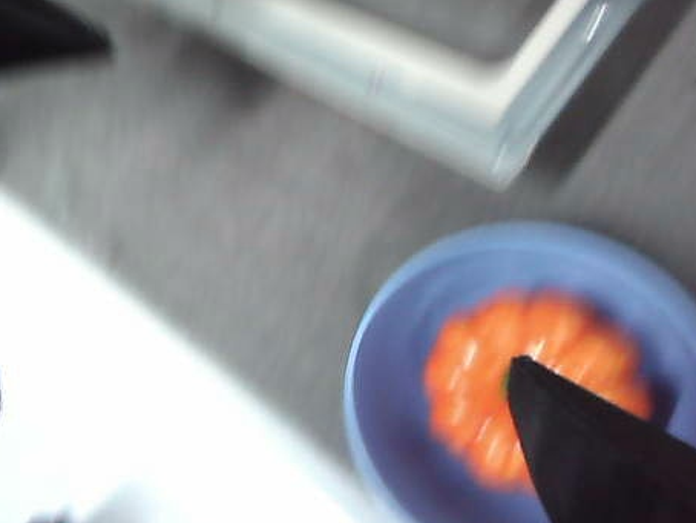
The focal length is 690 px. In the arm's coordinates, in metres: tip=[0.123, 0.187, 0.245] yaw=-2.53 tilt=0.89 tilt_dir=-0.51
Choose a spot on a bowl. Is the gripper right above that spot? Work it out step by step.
Bowl: at (400, 463)
Where the gripper would land: (470, 455)
Gap right in the image: about -0.032 m
Gap up in the image: about -0.002 m
Image right, in the arm's axes = (cos(yaw), sin(yaw)) = (cos(-2.53), sin(-2.53)) = (-0.819, -0.574)
Image up, in the arm's axes = (-sin(yaw), cos(yaw)) = (0.574, -0.819)
Move = gap right * image right + gap up * image up = -0.032 * (-0.819, -0.574) + (-0.002) * (0.574, -0.819) = (0.025, 0.020) m
Target = tip + move = (0.123, 0.187) + (0.025, 0.020) = (0.148, 0.207) m
Length of the move = sqrt(0.025^2 + 0.020^2) = 0.032 m
Lined up (within 0.02 m)? 0.032 >= 0.02, so no
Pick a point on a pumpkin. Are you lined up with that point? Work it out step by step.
Pumpkin: at (471, 388)
Where the gripper would land: (470, 455)
Gap right in the image: about 0.004 m
Gap up in the image: about 0.024 m
Image right, in the arm's axes = (cos(yaw), sin(yaw)) = (cos(-2.53), sin(-2.53)) = (-0.819, -0.574)
Image up, in the arm's axes = (-sin(yaw), cos(yaw)) = (0.574, -0.819)
Move = gap right * image right + gap up * image up = 0.004 * (-0.819, -0.574) + 0.024 * (0.574, -0.819) = (0.011, -0.022) m
Target = tip + move = (0.123, 0.187) + (0.011, -0.022) = (0.134, 0.165) m
Length of the move = sqrt(0.011^2 + (-0.022)^2) = 0.025 m
Lined up (within 0.02 m)? 0.025 >= 0.02, so no
